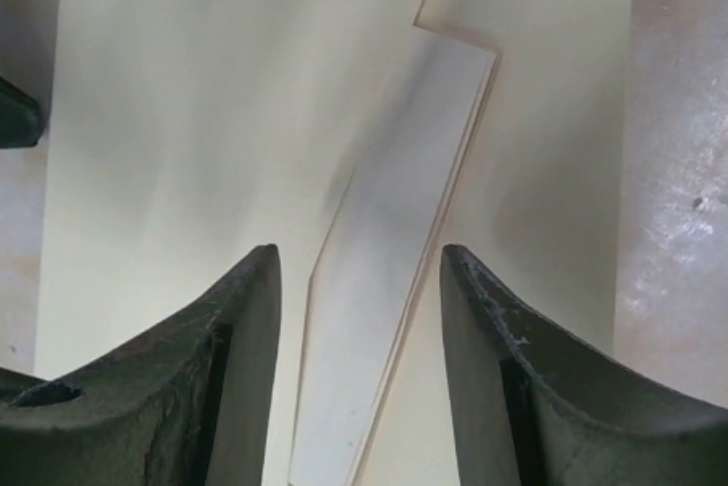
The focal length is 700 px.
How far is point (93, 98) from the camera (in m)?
0.18
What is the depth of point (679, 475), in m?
0.04
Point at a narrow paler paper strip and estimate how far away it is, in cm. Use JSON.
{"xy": [392, 255], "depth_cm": 17.3}
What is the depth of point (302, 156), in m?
0.17
